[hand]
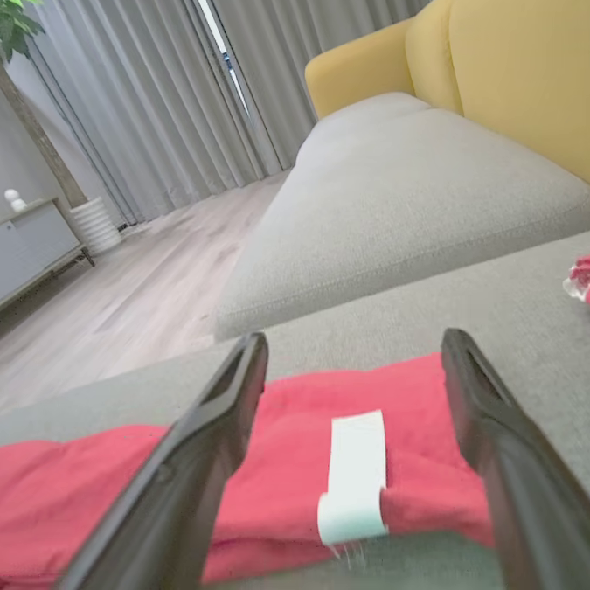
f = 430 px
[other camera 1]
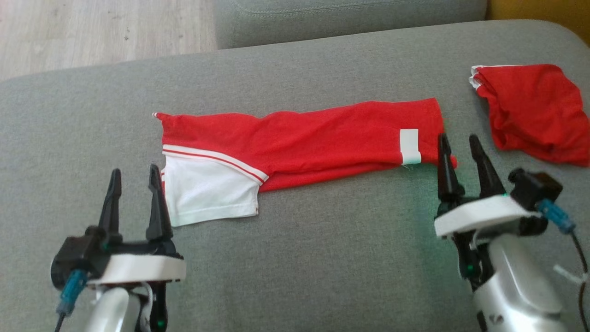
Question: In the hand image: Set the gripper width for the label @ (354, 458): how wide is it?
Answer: 0.025 meters

